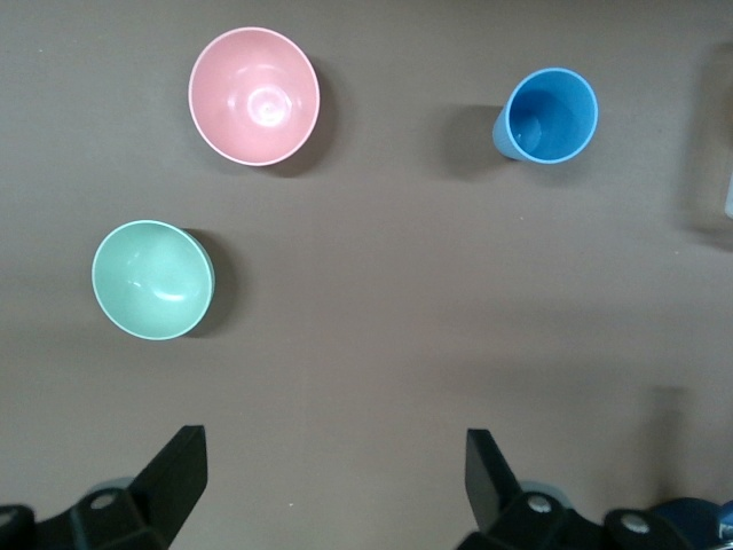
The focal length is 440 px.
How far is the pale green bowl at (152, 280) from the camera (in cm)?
50.7
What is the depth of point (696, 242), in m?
0.519
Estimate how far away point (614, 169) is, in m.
0.507
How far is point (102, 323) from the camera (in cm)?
55.8
